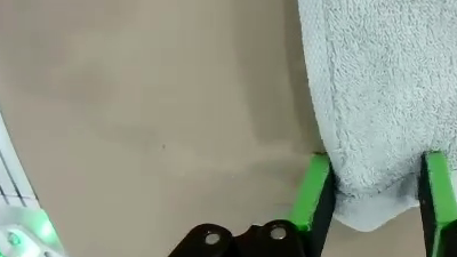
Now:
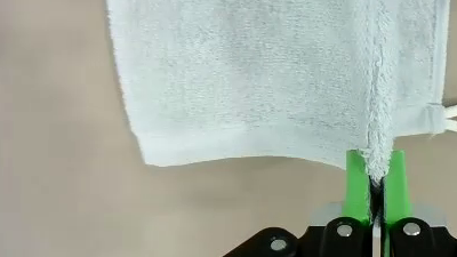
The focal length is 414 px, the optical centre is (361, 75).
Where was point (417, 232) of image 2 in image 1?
on the gripper
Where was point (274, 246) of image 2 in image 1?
on the gripper
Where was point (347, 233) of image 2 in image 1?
on the gripper
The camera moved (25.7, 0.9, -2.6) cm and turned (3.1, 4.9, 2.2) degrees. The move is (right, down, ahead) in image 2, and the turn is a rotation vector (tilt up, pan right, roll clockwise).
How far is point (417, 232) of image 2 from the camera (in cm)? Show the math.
In image 1: it moves with the camera, so can't triangulate
Estimated depth ~ 9.9 cm
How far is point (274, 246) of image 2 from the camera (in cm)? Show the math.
In image 1: it moves with the camera, so can't triangulate
Estimated depth ~ 9.7 cm
